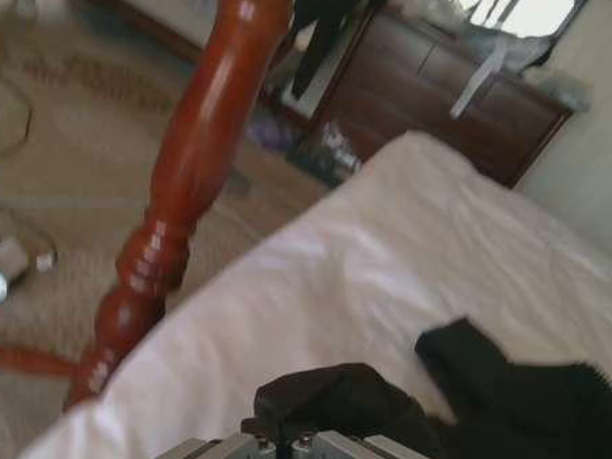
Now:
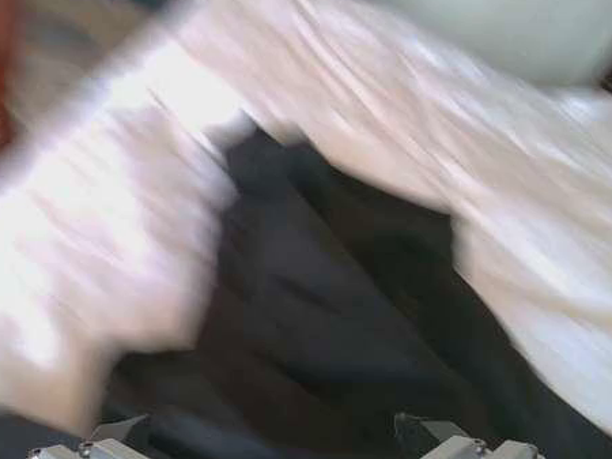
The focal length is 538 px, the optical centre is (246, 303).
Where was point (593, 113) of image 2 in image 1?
out of view
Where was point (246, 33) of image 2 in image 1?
[417, 211]
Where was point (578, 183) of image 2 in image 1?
out of view
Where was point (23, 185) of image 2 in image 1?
[203, 320]
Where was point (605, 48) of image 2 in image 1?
out of view
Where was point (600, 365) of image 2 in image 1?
out of view
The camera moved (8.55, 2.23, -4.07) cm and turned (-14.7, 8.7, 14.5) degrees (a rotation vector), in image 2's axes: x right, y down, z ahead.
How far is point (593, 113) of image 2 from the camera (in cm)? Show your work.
Same point in image 1: out of view, so can't triangulate
Estimated depth ≈ 156.1 cm
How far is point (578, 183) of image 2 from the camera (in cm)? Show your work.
Same point in image 1: out of view, so can't triangulate
Estimated depth ≈ 104.9 cm
